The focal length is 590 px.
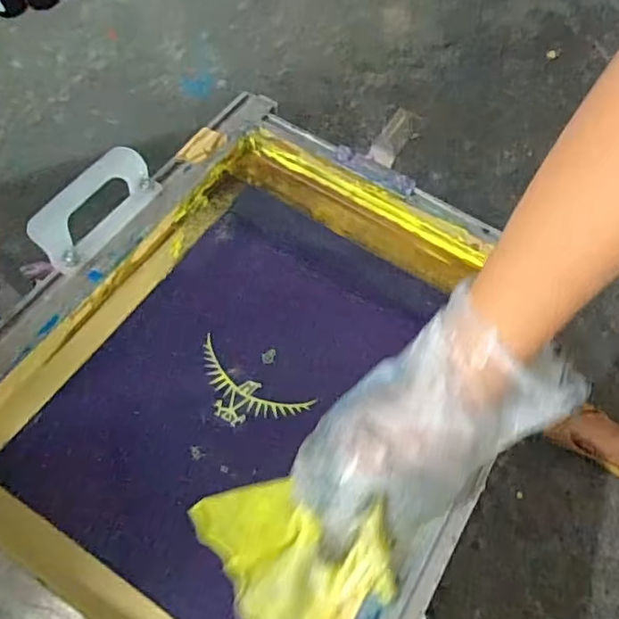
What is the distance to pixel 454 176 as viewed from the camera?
5.191ft

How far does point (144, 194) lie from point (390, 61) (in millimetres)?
1465

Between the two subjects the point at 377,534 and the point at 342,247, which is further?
the point at 342,247

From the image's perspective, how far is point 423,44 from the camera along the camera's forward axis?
1.785m

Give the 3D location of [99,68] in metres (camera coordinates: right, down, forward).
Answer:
(-0.643, -0.739, 1.801)

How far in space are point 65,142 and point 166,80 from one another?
13.74 inches

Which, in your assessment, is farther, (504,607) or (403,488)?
(504,607)

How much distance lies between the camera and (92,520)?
41.6 centimetres

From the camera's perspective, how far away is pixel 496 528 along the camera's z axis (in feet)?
3.364

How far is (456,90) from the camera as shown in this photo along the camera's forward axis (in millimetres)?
1661

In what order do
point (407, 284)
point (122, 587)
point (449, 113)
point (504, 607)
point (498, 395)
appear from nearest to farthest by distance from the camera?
point (498, 395) < point (122, 587) < point (407, 284) < point (504, 607) < point (449, 113)

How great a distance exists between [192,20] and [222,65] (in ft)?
1.046

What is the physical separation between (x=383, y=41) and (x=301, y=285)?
4.913ft

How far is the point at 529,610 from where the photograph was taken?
1.005 meters

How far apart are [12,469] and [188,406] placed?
0.131 m

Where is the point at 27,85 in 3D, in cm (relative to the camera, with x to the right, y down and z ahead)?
(-85.5, -67.9, 178.1)

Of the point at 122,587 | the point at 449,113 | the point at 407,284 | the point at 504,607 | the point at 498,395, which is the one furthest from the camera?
the point at 449,113

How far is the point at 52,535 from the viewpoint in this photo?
0.403 meters

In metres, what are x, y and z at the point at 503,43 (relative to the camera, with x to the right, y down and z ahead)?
(0.571, -0.783, 1.731)

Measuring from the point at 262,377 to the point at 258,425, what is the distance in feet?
0.134

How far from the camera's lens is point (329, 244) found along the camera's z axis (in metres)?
0.552

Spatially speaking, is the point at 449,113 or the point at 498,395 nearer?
the point at 498,395

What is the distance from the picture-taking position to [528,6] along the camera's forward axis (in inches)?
70.04
